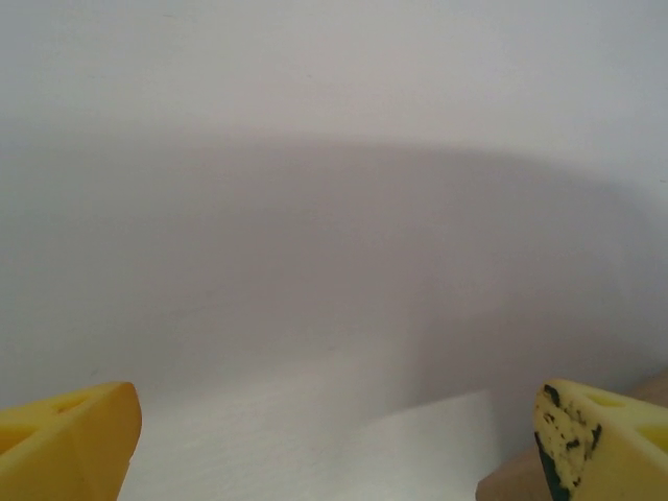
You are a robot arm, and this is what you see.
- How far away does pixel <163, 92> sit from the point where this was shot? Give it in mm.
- 153 millimeters
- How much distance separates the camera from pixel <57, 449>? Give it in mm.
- 68 millimeters
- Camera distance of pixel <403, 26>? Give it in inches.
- 8.6 inches
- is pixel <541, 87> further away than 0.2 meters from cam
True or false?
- True
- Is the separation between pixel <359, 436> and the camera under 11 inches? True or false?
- True
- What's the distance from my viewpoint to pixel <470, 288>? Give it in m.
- 0.201 meters
